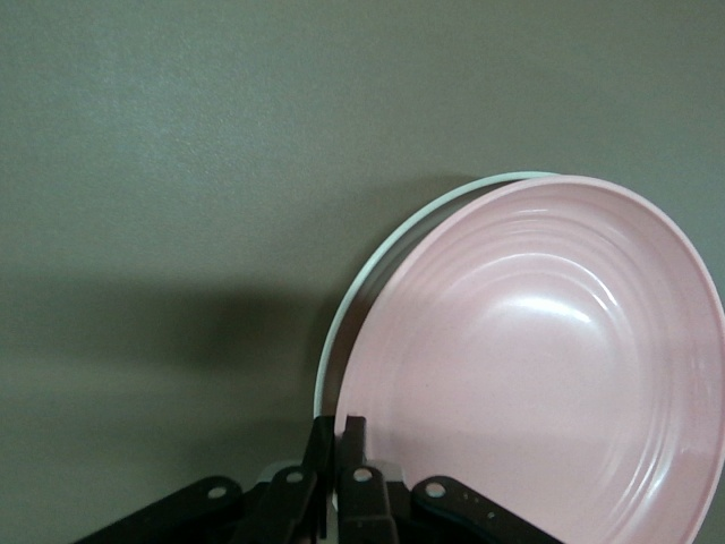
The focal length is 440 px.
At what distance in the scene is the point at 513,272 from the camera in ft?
0.546

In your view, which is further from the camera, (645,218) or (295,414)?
(295,414)

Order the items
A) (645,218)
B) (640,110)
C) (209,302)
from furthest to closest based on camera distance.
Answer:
(640,110) > (209,302) > (645,218)

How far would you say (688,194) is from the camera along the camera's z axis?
0.814ft

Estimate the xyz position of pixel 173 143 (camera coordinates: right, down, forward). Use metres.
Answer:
(-0.073, -0.051, 0.166)

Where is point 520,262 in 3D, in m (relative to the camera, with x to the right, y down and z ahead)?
(0.058, -0.006, 0.166)

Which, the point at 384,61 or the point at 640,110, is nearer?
the point at 384,61

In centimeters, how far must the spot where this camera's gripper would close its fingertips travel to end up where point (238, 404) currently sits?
5.0

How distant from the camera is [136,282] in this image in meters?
0.169

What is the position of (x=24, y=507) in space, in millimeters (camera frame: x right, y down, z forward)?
(-131, 88, 167)

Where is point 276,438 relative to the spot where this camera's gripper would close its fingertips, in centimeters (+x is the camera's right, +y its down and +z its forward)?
(-2.9, 0.9, 3.0)

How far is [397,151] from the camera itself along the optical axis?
193 millimetres

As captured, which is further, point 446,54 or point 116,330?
point 446,54

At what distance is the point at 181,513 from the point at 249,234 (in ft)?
0.350

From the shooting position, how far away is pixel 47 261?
15.9cm

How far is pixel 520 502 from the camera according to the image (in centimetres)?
18.2

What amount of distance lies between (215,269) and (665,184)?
0.793ft

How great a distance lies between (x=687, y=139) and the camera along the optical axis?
243 mm

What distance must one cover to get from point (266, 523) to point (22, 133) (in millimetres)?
154

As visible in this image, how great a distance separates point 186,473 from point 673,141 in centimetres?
29.7

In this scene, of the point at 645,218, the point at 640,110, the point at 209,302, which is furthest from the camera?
the point at 640,110

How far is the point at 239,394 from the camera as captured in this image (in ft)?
0.612

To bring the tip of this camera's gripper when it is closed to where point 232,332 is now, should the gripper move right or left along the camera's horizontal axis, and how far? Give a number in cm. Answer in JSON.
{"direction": "left", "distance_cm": 4.5}

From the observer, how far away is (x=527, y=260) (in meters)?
0.166

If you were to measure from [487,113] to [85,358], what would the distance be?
0.200m

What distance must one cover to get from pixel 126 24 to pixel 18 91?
0.043m

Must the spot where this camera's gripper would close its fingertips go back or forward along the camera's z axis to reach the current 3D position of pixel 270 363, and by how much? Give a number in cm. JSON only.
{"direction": "forward", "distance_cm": 2.5}
